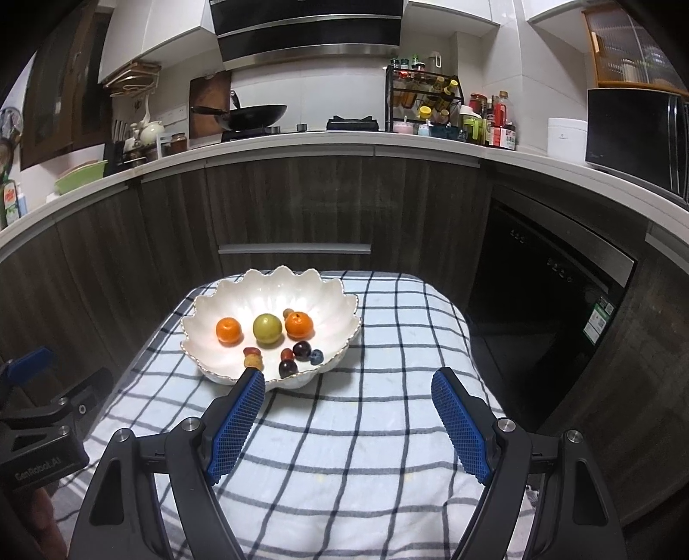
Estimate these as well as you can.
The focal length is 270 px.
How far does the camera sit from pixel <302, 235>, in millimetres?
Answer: 889
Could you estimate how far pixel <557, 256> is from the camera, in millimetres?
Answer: 437
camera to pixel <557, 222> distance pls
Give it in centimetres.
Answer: 43
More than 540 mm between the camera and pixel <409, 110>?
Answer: Yes.
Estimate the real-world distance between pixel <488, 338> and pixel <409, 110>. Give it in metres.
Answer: 1.07
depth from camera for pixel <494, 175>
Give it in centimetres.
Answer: 70
